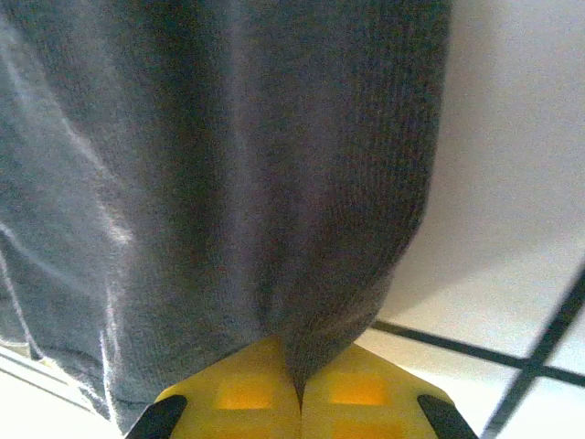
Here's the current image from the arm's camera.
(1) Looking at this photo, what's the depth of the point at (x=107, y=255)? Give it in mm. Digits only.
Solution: 107
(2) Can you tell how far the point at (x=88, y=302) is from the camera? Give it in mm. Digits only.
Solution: 129
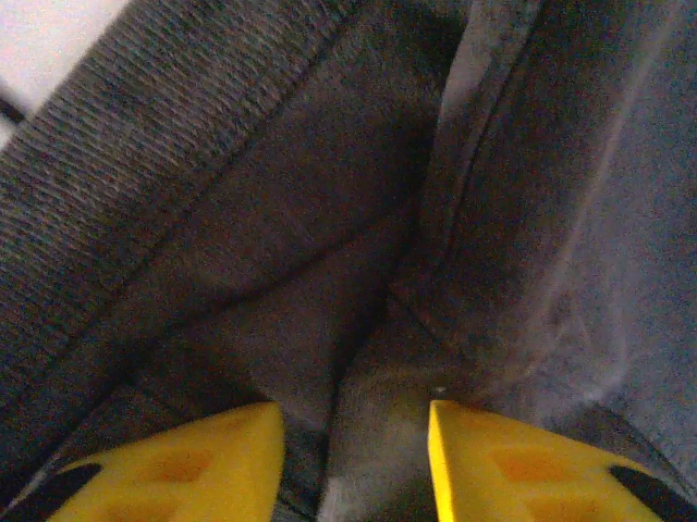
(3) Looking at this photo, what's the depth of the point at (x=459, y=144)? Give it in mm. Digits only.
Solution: 79
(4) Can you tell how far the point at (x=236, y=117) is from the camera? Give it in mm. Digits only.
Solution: 71
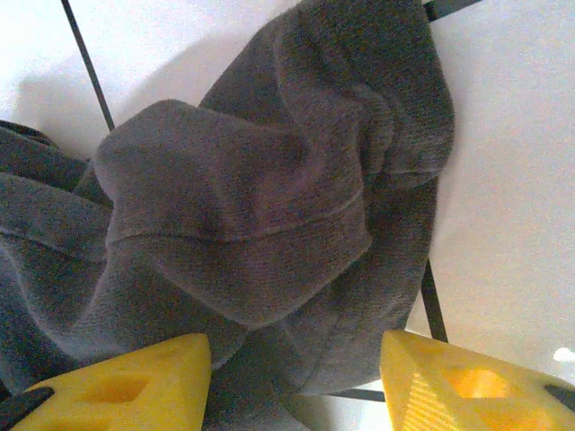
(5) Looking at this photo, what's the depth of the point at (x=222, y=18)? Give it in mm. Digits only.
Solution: 97
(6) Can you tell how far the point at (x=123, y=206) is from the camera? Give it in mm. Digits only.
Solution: 88
